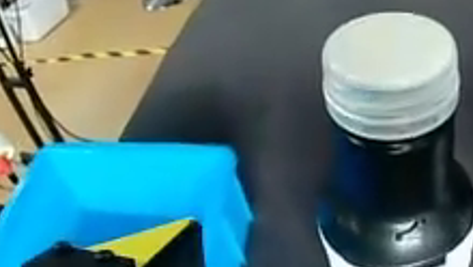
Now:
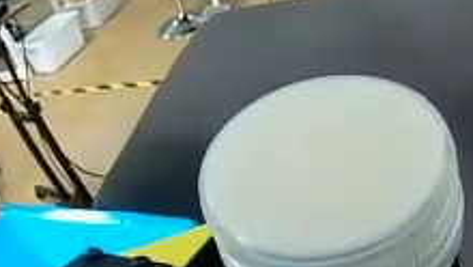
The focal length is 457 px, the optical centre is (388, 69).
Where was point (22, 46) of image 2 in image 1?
[9, 13]
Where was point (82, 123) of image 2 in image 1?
[67, 92]
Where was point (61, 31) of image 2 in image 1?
out of view
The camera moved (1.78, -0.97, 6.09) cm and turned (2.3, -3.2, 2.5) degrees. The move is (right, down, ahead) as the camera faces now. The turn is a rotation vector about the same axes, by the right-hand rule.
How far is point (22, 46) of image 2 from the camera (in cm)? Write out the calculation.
Same point in image 1: (9, 13)
Lens distortion: too large to triangulate
Estimated depth ≈ 208.0 cm
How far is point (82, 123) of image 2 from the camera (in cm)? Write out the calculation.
Same point in image 1: (67, 92)
Lens distortion: too large to triangulate
Estimated depth ≈ 169.7 cm
